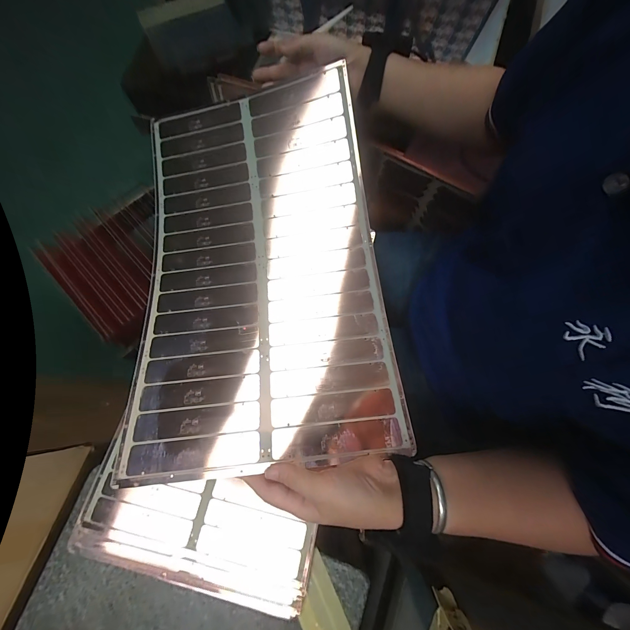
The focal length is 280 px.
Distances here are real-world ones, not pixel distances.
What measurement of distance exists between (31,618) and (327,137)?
75.2 centimetres

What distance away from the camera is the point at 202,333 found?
1.177 feet

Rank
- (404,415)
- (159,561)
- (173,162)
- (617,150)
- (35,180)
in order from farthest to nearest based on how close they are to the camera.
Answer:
(35,180)
(173,162)
(159,561)
(404,415)
(617,150)

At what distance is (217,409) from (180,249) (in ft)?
0.773

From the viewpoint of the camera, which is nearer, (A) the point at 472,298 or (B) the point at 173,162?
(A) the point at 472,298

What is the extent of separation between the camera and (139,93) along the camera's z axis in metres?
0.768

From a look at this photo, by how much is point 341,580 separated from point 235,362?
32.0 cm

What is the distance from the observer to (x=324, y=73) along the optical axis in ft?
1.293

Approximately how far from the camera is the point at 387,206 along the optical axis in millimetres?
720

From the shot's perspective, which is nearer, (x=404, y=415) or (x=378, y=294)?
(x=404, y=415)

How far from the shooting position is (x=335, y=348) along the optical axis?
1.130 feet

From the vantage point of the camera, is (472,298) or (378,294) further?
(378,294)

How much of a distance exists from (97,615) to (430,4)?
99.9 centimetres

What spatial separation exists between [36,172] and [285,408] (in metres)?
1.391

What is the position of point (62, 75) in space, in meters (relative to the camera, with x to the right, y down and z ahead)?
(-0.753, -0.715, 0.838)

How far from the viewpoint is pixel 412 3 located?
0.454 meters

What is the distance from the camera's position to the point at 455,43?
1.656 ft

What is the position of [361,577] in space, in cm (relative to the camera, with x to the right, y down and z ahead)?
(6.1, 34.3, 36.8)

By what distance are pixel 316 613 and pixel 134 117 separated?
136.9 cm

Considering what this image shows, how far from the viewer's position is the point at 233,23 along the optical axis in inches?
26.35

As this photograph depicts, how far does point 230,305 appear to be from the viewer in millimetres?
373

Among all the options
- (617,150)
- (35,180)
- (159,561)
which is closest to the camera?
(617,150)

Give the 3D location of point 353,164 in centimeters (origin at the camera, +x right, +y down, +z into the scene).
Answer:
(5.4, -21.2, 39.7)
